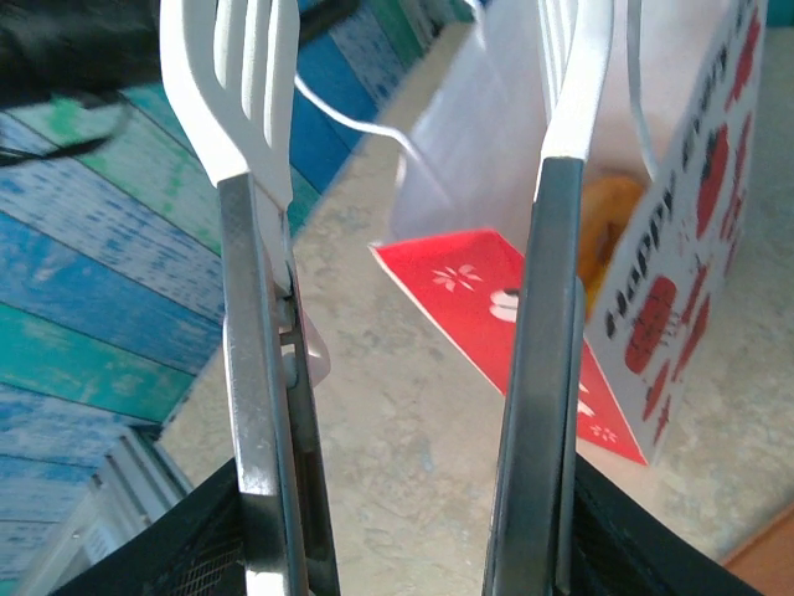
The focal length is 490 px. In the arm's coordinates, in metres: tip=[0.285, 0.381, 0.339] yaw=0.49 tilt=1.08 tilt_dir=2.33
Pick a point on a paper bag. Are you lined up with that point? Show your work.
Paper bag: at (534, 137)
Spot straight below the gripper: (608, 547)
Gap right in the picture: about 0.022 m, after correcting for the viewing angle (in raw pixels, the point is left of the landing spot)
Gap up in the picture: about 0.231 m
Picture right, in the arm's axes = (cos(yaw), sin(yaw)) = (cos(0.49), sin(0.49)) = (0.882, 0.471)
Picture up, in the arm's axes = (-sin(yaw), cos(yaw)) = (-0.471, 0.882)
Move = gap right * picture right + gap up * picture up = 0.022 * (0.882, 0.471) + 0.231 * (-0.471, 0.882) = (-0.089, 0.214) m
Target = tip + move = (0.285, 0.381) + (-0.089, 0.214) = (0.196, 0.595) m
Distance to move = sqrt((-0.089)^2 + 0.214^2) = 0.232 m
Lined up (within 0.02 m)? 0.232 >= 0.02, so no
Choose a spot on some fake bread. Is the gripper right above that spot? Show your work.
Fake bread: at (611, 217)
Spot straight below the gripper: (608, 547)
Gap right in the picture: about 0.057 m
Gap up in the picture: about 0.221 m
Picture right, in the arm's axes = (cos(yaw), sin(yaw)) = (cos(0.49), sin(0.49)) = (0.882, 0.471)
Picture up, in the arm's axes = (-sin(yaw), cos(yaw)) = (-0.471, 0.882)
Move = gap right * picture right + gap up * picture up = 0.057 * (0.882, 0.471) + 0.221 * (-0.471, 0.882) = (-0.054, 0.222) m
Target = tip + move = (0.285, 0.381) + (-0.054, 0.222) = (0.231, 0.603) m
Distance to move = sqrt((-0.054)^2 + 0.222^2) = 0.228 m
Lined up (within 0.02 m)? 0.228 >= 0.02, so no
